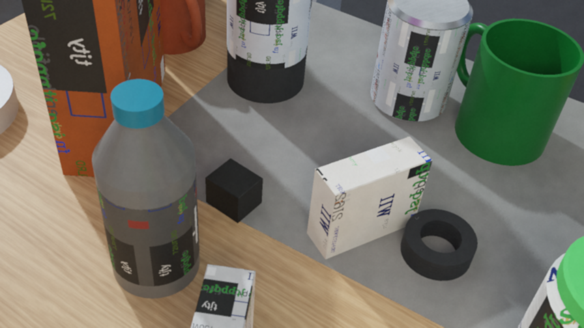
Prompt: what depth is the bottle near (147,194) at
A: 231 centimeters
B: 41 centimeters
C: 130 centimeters
D: 73 centimeters
Response: B

Prompt: Find the depth of the point at (158,268).
A: 85 centimeters
B: 25 centimeters
C: 47 centimeters
D: 14 centimeters
Response: C

Prompt: I'd like the distance from the camera to the block near (234,190).
A: 93 centimeters
B: 166 centimeters
C: 30 centimeters
D: 53 centimeters
Response: D

Prompt: closer to camera: the box near (366,196) or the point at (476,31)?
A: the box near (366,196)
B: the point at (476,31)
Response: A

Prompt: Estimate the true distance between the block near (234,190) and the point at (476,31).
A: 18 centimeters
B: 41 centimeters
C: 27 centimeters
Response: C

Prompt: Estimate depth: the point at (541,45).
A: 39 centimeters
B: 61 centimeters
C: 97 centimeters
D: 24 centimeters
Response: B

